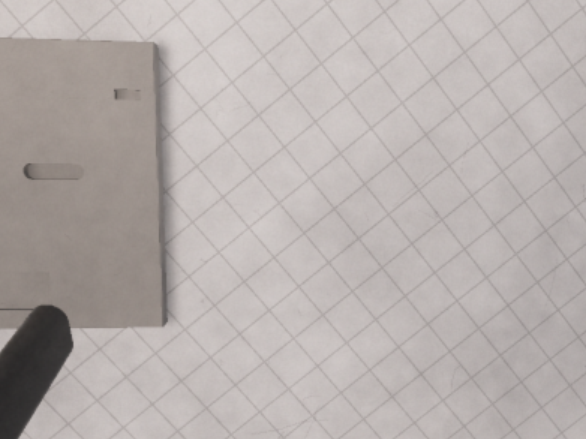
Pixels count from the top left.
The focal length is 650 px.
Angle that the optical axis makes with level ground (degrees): 83
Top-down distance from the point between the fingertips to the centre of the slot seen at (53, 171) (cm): 11.9
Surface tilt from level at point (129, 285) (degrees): 0
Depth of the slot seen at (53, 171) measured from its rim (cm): 0.5
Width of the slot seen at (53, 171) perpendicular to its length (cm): 0.7
